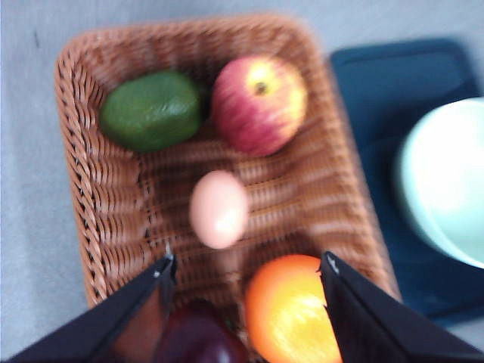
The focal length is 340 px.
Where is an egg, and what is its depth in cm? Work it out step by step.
Pixel: (219, 202)
Edges: (219, 170), (219, 248)
Size in pixels = 248 - 170 = 78 px
True size ~ 5.8 cm
Depth = focal length * true size / size in pixels = 340 * 5.8 / 78 = 25.3 cm
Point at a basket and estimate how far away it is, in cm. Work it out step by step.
Pixel: (311, 208)
Edges: (200, 20), (243, 299)
Size in pixels = sqrt((243 - 200)**2 + (299 - 20)**2) = 282 px
True size ~ 22.0 cm
Depth = focal length * true size / size in pixels = 340 * 22.0 / 282 = 26.5 cm
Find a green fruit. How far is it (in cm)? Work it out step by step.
Pixel: (152, 113)
Edges: (101, 129), (200, 96)
Size in pixels = sqrt((200 - 101)**2 + (129 - 96)**2) = 104 px
True size ~ 7.4 cm
Depth = focal length * true size / size in pixels = 340 * 7.4 / 104 = 24.2 cm
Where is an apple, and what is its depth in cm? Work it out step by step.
Pixel: (259, 97)
Edges: (259, 55), (259, 156)
Size in pixels = 156 - 55 = 101 px
True size ~ 7.4 cm
Depth = focal length * true size / size in pixels = 340 * 7.4 / 101 = 24.9 cm
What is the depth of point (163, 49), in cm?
26.6
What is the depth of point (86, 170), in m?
0.23
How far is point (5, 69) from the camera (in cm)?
29.6
